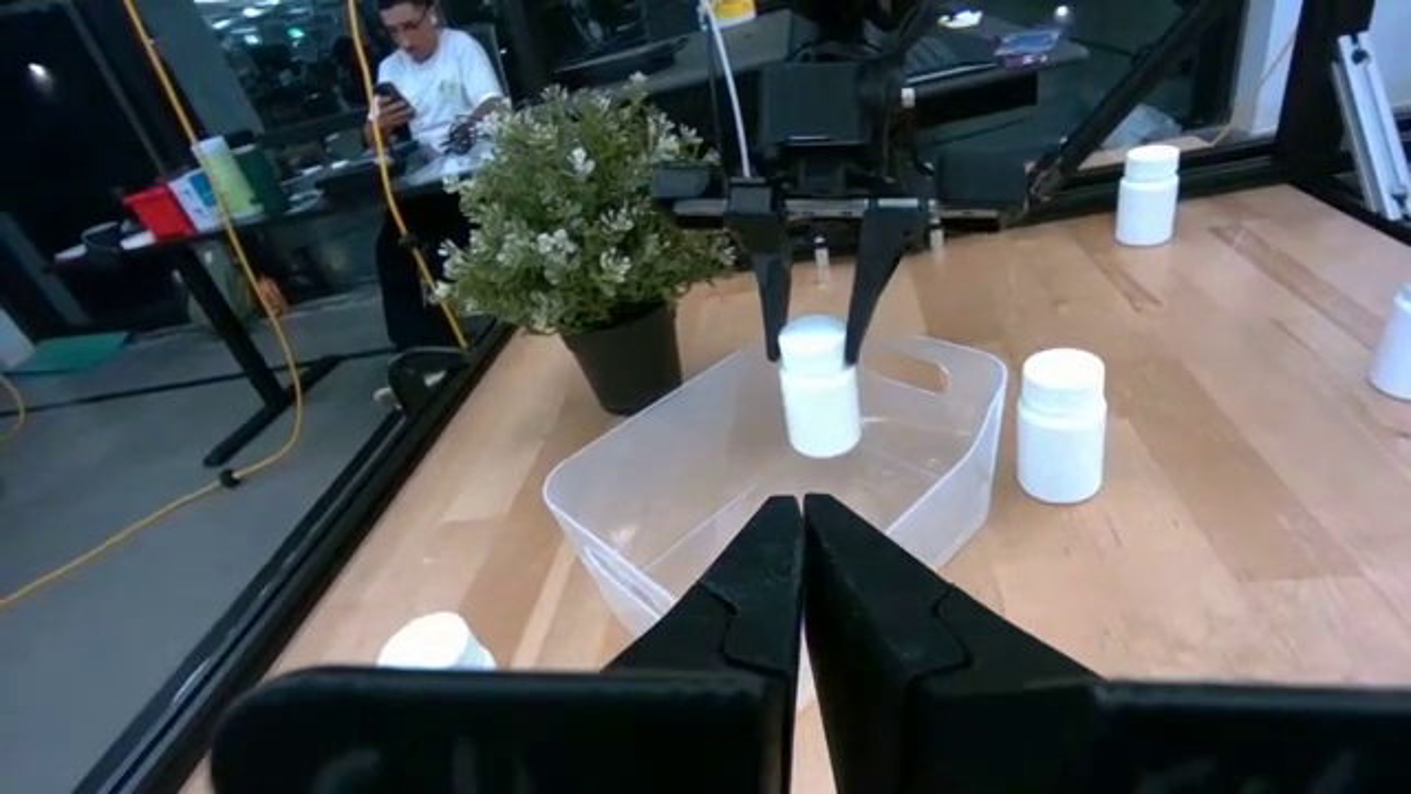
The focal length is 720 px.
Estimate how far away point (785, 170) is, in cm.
36.9
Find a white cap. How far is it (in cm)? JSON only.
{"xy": [1065, 373], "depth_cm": 33.4}
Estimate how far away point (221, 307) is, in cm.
257.3
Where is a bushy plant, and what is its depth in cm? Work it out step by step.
Position in the image: (576, 256)
Edges: (544, 98), (598, 328)
Size in the image = √((598 - 544)² + (328 - 98)²) = 236 px
Real size ≈ 14.0 cm
Distance from the camera = focal length × real size / size in the image = 720 × 14.0 / 236 = 42.7 cm
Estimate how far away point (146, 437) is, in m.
2.75
